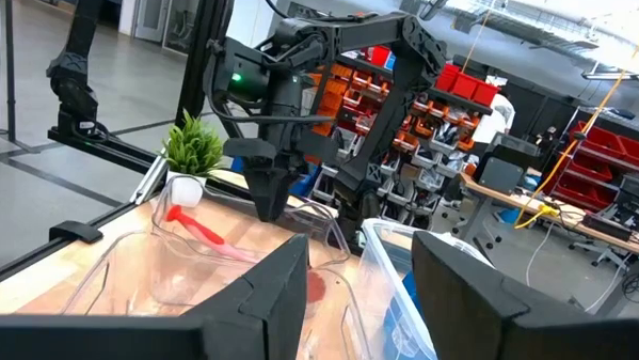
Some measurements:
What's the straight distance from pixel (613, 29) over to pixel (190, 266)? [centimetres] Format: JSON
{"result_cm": 494.4}
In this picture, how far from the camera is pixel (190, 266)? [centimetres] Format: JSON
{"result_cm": 47.5}
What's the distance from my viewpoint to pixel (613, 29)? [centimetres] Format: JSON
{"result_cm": 365.5}
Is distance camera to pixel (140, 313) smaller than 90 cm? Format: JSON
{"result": true}
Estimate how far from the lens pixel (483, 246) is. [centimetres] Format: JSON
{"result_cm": 310.1}
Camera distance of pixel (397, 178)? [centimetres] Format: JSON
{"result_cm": 223.3}
